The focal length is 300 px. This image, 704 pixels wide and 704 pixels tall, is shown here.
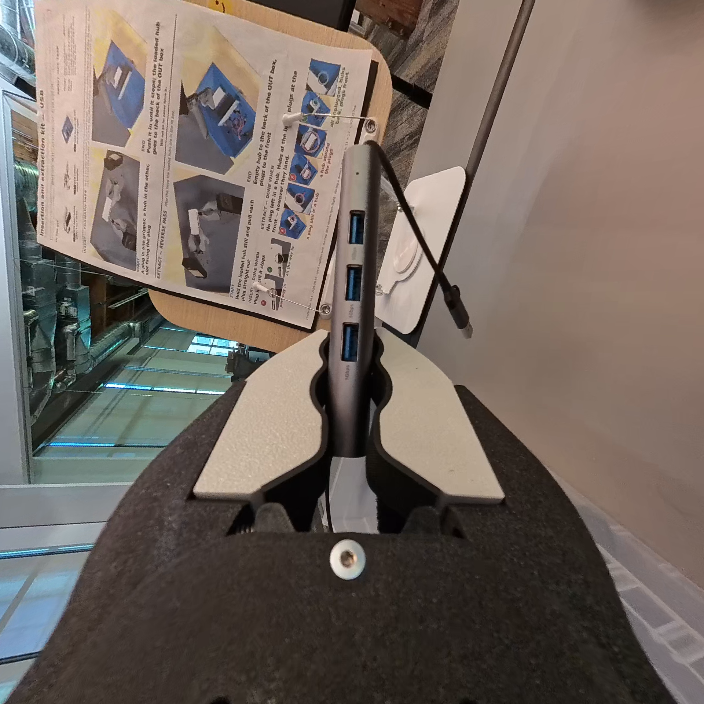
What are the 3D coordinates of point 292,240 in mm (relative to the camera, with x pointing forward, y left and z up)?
(343, 69, 130)

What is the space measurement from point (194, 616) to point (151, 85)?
1.495ft

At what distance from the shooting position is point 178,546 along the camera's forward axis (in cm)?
5.4

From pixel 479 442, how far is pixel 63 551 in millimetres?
3751

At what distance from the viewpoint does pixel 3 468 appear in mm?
2387

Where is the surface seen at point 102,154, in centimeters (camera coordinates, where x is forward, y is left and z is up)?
(34.5, 29.2, 23.0)

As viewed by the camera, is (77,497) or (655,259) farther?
(77,497)

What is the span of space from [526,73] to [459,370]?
1.020ft

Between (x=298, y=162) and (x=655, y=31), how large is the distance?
11.50 inches

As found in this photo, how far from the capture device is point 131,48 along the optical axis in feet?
1.00

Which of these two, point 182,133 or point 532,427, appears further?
point 182,133

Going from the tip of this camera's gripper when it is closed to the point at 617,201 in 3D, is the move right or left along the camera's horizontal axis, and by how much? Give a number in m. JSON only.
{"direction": "right", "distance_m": 0.190}

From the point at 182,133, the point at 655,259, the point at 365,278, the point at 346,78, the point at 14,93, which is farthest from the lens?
the point at 14,93

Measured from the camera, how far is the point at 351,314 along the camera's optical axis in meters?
0.10

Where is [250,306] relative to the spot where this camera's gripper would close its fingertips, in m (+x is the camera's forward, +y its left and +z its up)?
(0.224, 0.125, 0.048)

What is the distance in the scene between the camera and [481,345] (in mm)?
304

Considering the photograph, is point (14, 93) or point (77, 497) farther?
point (77, 497)

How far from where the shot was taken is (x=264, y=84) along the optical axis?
303 mm

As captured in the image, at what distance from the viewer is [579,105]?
24.5 cm

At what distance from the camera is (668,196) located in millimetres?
184

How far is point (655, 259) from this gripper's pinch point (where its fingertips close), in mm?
203

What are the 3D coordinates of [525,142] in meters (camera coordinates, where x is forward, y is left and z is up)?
(0.291, -0.171, 0.206)

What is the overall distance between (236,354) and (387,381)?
476.9 centimetres

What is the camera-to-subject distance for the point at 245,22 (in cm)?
28.8

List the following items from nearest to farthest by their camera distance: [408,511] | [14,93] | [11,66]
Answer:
1. [408,511]
2. [14,93]
3. [11,66]

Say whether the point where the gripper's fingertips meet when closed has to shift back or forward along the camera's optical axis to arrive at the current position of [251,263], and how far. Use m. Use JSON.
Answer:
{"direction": "forward", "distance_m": 0.209}

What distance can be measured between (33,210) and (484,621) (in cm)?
427.9
